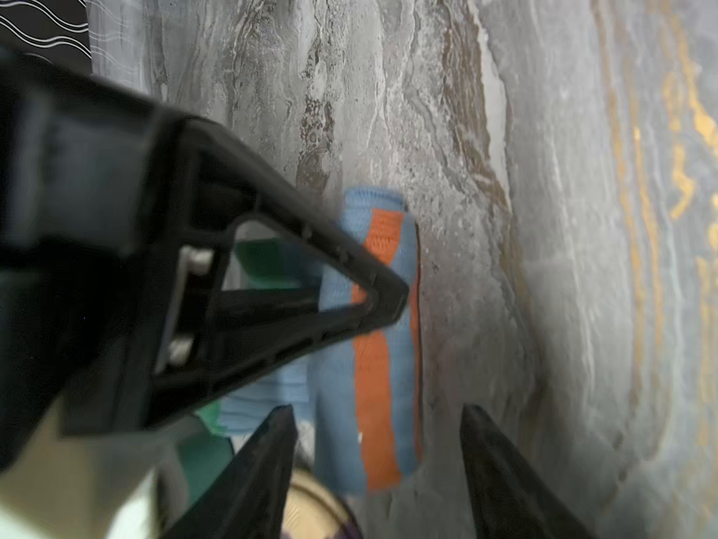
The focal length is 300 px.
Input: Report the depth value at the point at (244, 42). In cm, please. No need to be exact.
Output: Somewhere near 19 centimetres.
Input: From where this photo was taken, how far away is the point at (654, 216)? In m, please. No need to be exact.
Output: I'd estimate 0.07 metres.
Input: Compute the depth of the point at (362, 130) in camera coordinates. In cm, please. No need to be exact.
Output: 13 centimetres from the camera.
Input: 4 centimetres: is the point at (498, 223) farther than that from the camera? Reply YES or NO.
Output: YES
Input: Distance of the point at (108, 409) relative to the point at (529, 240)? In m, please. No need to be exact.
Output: It comes to 0.12 metres.
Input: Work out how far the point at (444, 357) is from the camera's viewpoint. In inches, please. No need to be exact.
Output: That's 5 inches.
